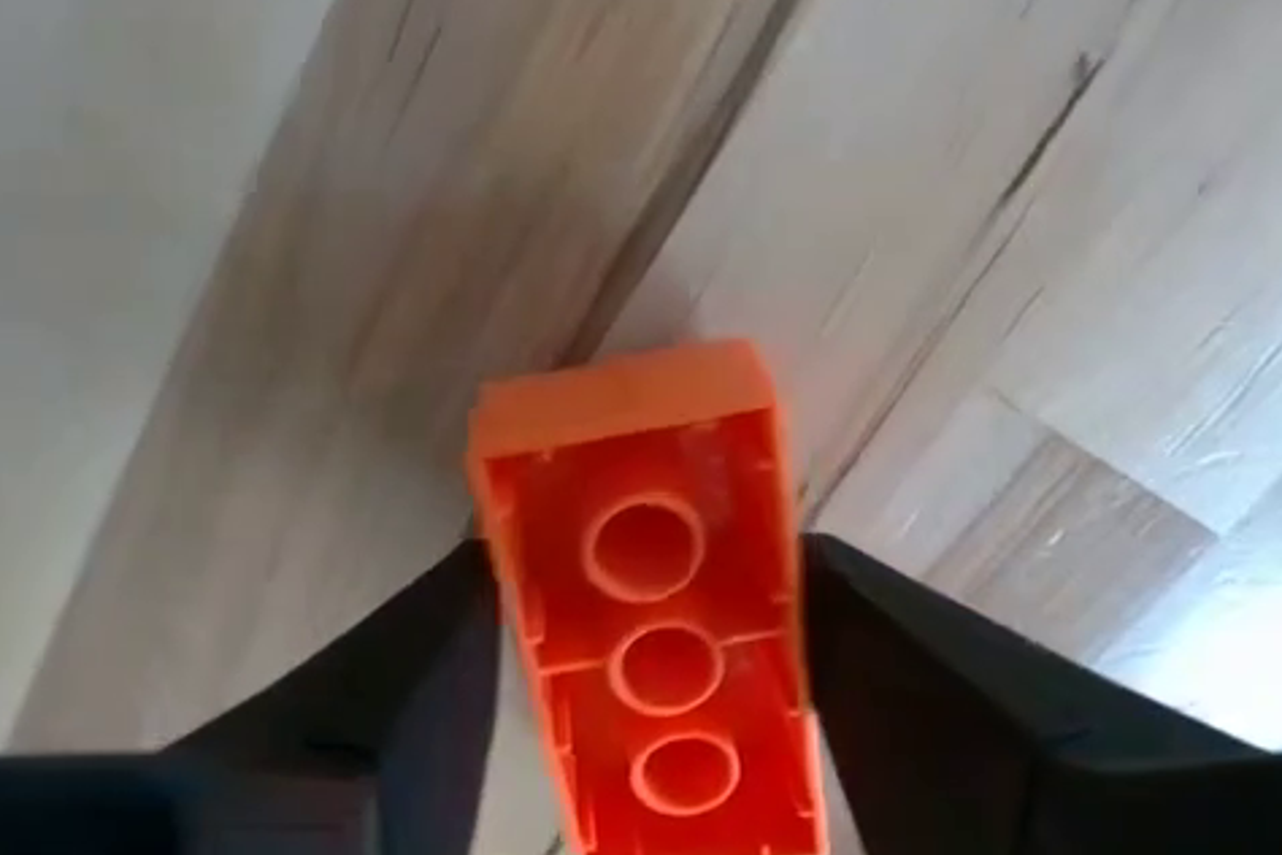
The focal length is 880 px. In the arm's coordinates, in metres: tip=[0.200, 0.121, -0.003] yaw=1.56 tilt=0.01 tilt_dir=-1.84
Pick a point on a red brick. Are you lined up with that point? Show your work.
Red brick: at (647, 642)
Spot straight below the gripper: (656, 571)
Gap right in the image ~ -0.002 m
Gap up in the image ~ -0.004 m
Image right, in the arm's axes = (cos(yaw), sin(yaw)) = (cos(1.56), sin(1.56)) = (0.011, 1.000)
Image up, in the arm's axes = (-sin(yaw), cos(yaw)) = (-1.000, 0.011)
Move = gap right * image right + gap up * image up = -0.002 * (0.011, 1.000) + (-0.004) * (-1.000, 0.011) = (0.004, -0.002) m
New position = tip + move = (0.200, 0.121) + (0.004, -0.002) = (0.204, 0.119) m
Distance to move = sqrt(0.004**2 + (-0.002)**2) = 0.004 m
Lined up (within 0.02 m)? 0.004 < 0.02, so yes
